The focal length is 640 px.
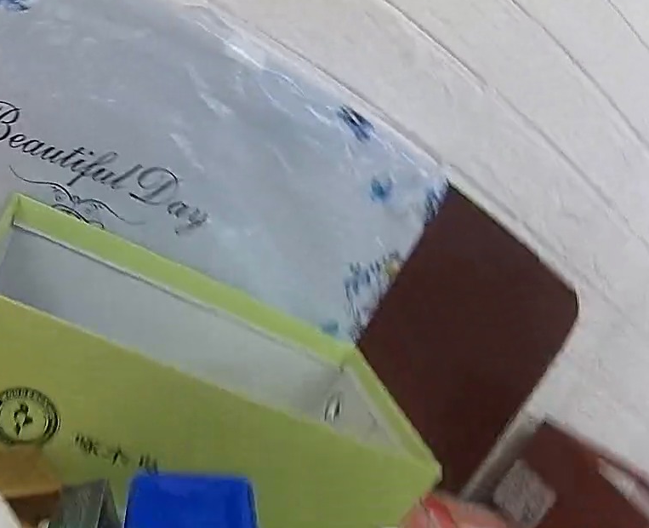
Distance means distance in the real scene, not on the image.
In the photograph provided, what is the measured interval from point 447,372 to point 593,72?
0.31 metres

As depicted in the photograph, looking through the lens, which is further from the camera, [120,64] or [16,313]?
[120,64]

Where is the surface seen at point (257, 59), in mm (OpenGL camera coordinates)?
(-43, 140, -414)

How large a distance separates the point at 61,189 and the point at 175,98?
0.314 ft

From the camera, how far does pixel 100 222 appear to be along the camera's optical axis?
1.339 feet

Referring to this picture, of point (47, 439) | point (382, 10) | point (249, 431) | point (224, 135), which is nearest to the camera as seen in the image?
point (47, 439)

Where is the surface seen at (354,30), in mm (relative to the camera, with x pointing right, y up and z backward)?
(25, 177, -453)

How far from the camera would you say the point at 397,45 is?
469 mm

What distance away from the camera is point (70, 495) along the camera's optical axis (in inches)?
9.43

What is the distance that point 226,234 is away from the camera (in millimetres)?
442

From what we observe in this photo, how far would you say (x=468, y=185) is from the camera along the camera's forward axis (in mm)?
530

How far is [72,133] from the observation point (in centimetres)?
38.3

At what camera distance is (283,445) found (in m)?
0.31

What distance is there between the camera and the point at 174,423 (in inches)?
11.44

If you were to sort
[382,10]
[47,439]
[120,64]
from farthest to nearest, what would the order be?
1. [382,10]
2. [120,64]
3. [47,439]

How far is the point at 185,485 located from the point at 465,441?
40.4 cm

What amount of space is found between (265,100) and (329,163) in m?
0.07

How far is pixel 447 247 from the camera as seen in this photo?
1.687 feet

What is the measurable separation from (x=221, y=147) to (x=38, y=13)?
0.15m

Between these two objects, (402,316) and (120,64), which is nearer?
(120,64)

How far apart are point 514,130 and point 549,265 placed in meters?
0.13

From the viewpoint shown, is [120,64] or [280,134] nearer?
[120,64]

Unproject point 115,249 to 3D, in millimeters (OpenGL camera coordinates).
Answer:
(-140, 12, -411)
